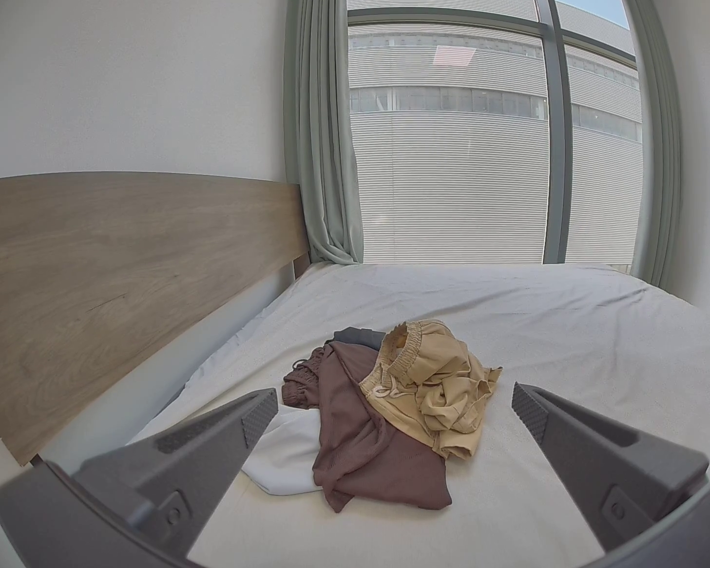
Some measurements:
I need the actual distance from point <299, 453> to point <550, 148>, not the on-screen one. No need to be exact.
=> 1968 mm
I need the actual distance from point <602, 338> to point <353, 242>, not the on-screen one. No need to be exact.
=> 1273 mm
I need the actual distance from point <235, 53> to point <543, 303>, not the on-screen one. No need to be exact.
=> 1580 mm
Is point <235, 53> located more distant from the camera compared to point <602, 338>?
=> yes
